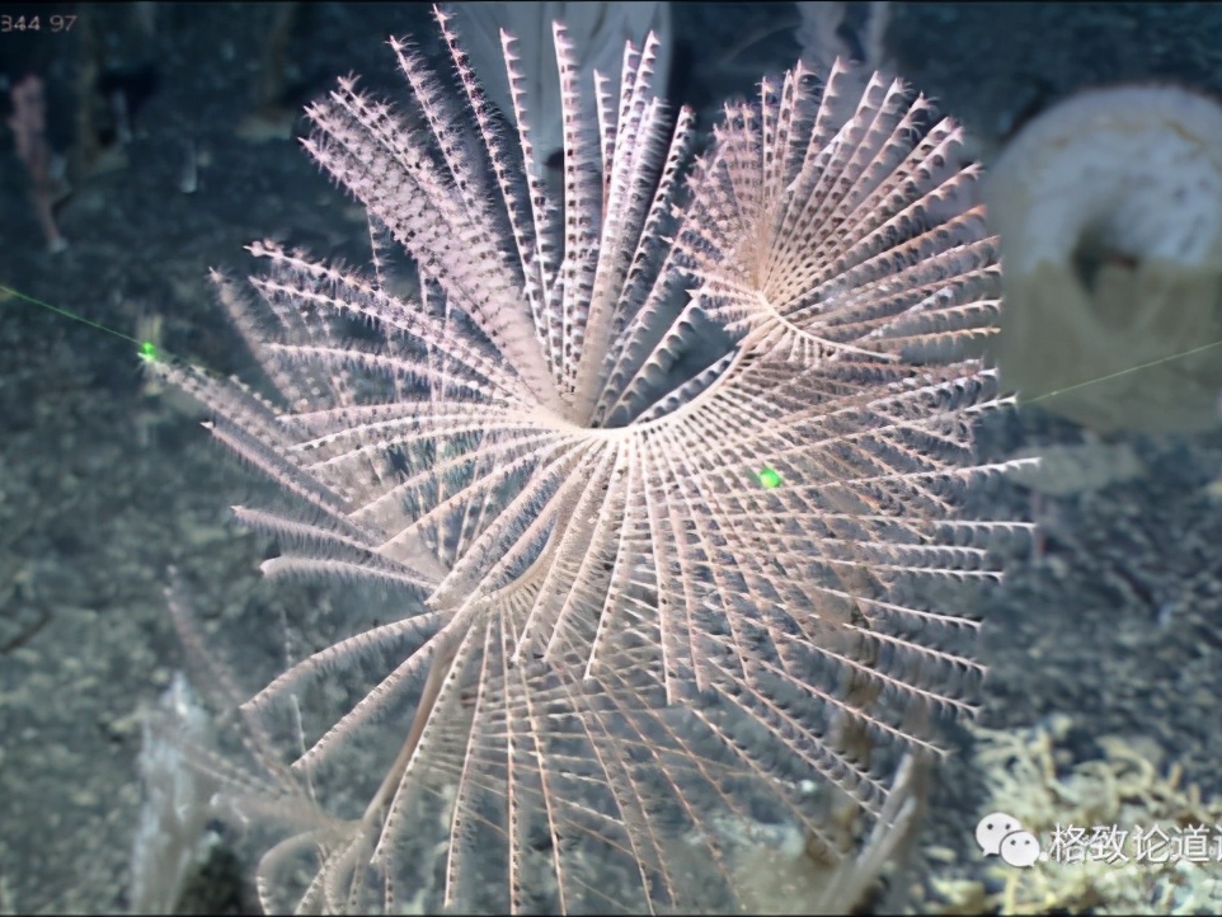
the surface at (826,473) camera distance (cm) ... 68.5
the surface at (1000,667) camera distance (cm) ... 86.1
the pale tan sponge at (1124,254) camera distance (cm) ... 84.8
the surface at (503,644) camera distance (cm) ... 72.0
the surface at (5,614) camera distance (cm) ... 83.5
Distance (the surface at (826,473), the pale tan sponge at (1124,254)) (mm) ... 322
